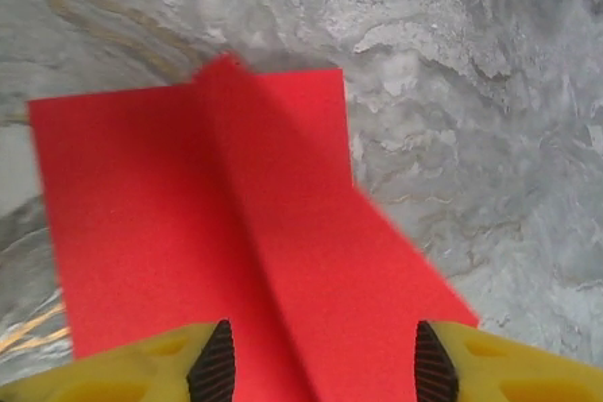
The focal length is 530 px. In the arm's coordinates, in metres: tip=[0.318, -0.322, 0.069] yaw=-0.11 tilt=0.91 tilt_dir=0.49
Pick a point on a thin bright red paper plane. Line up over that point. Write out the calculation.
Thin bright red paper plane: at (204, 201)
Going straight down, the gripper lands at: (166, 296)
Offset right in the picture ≈ 0.011 m
Offset up in the picture ≈ 0.023 m
Picture right, in the arm's axes = (cos(yaw), sin(yaw)) = (cos(-0.11), sin(-0.11)) = (0.994, -0.110)
Picture up, in the arm's axes = (-sin(yaw), cos(yaw)) = (0.110, 0.994)
Move = offset right * picture right + offset up * picture up = 0.011 * (0.994, -0.110) + 0.023 * (0.110, 0.994) = (0.013, 0.022) m
Goal = tip + move = (0.318, -0.322) + (0.013, 0.022) = (0.331, -0.300) m
Distance to move = sqrt(0.013^2 + 0.022^2) = 0.026 m
Already lined up (within 0.02 m)? 0.026 >= 0.02, so no
